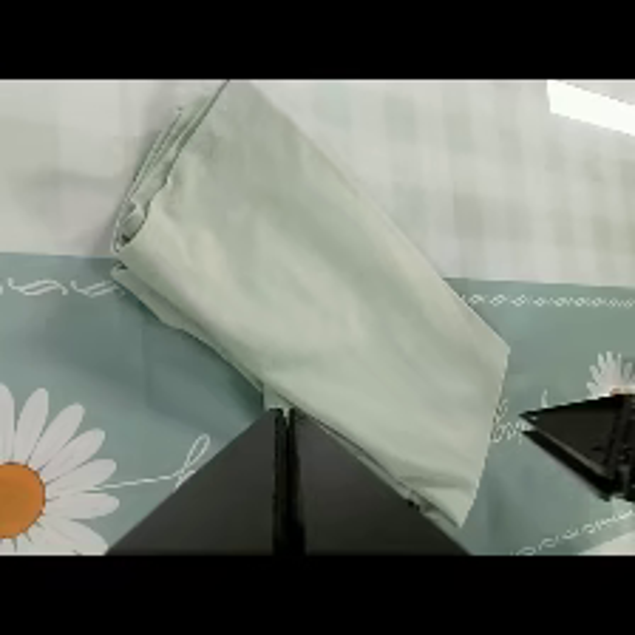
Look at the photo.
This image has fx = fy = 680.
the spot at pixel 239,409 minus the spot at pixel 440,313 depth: -13 cm
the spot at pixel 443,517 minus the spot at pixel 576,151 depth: -19 cm
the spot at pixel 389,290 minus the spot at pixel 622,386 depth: -21 cm
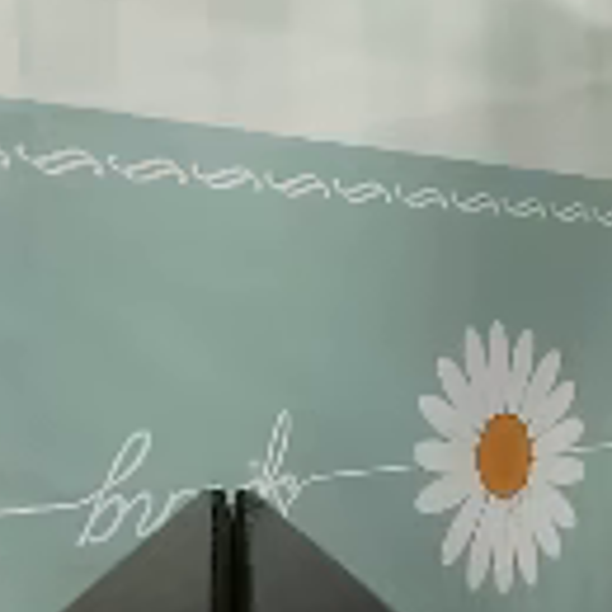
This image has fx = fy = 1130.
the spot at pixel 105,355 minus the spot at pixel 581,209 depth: -18 cm
